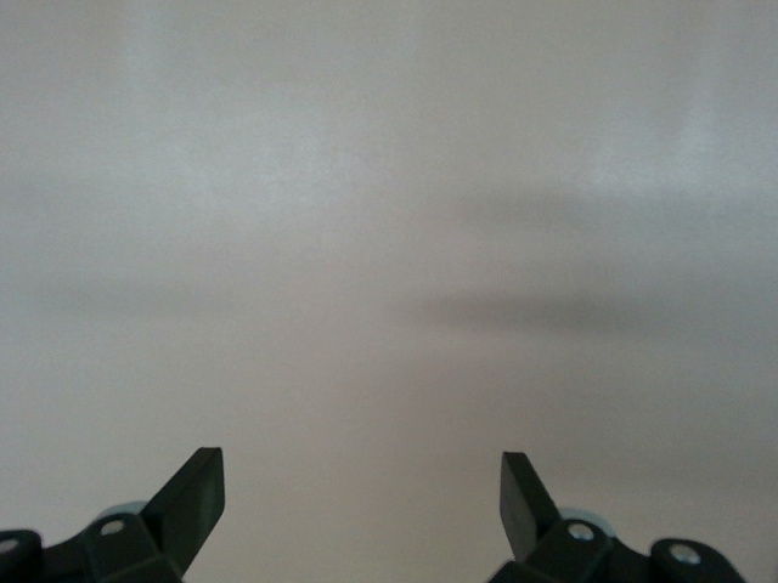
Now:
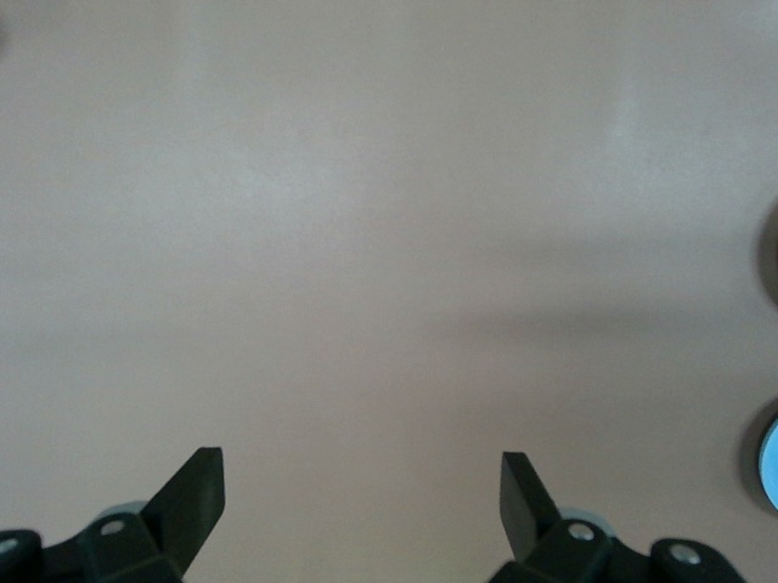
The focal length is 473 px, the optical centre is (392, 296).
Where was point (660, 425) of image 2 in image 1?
[697, 538]
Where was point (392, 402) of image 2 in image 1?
[373, 489]
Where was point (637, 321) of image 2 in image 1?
[683, 416]
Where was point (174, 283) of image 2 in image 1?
[107, 329]
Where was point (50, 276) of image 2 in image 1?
out of view
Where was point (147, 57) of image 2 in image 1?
[73, 33]
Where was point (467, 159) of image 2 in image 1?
[490, 202]
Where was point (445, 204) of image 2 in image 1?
[457, 257]
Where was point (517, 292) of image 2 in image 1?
[538, 371]
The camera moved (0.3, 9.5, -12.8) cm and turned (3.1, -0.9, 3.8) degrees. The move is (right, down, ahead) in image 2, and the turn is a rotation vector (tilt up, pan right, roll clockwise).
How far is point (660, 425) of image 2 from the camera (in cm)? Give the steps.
In image 1: (697, 538)
Lens distortion: small
With the camera's turn undone = (697, 538) rotated by (-3.1, 0.9, -3.8) degrees = (734, 552)
Shift in y = 552 - 425 = 127 px
Pixels from centre = 552 - 296 = 256 px
Depth = (focal length · move down - pixels from centre · move ahead) / shift = (473 · 9.5 - 256 · (-12.8)) / 127 = (4493.5 - (-3276.8)) / 127 = 7770.3 / 127 = 61.2 cm
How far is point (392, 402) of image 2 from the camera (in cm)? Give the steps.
In image 1: (373, 489)
Lens distortion: small
With the camera's turn undone = (373, 489) rotated by (-3.1, 0.9, -3.8) degrees = (394, 520)
Shift in y = 520 - 402 = 118 px
Pixels from centre = 520 - 296 = 224 px
Depth = (focal length · move down - pixels from centre · move ahead) / shift = (473 · 9.5 - 224 · (-12.8)) / 118 = (4493.5 - (-2867.2)) / 118 = 7360.7 / 118 = 62.4 cm
